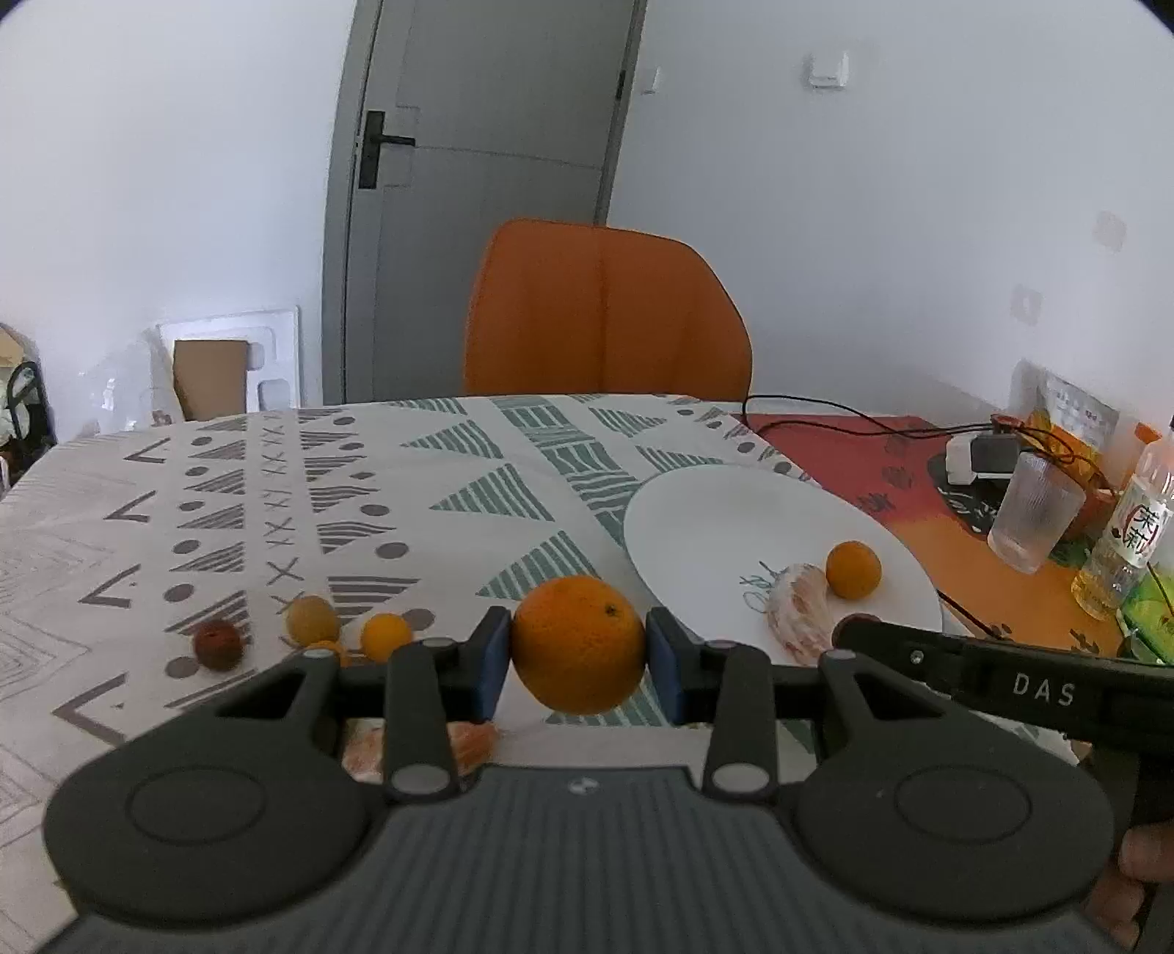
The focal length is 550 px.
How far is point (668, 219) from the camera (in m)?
1.38
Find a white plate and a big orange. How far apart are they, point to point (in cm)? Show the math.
White plate: pixel (706, 534), depth ~ 35.0 cm
Big orange: pixel (577, 641), depth ~ 12.5 cm
Gap in the image plane ~ 8.3 cm
Depth gap = 35.0 - 12.5 = 22.5 cm
Total distance = sqrt(gap in the image plane**2 + depth gap**2) = sqrt(8.3**2 + 22.5**2) = 24.0 cm
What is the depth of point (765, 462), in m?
0.47
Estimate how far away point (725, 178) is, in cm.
115.3
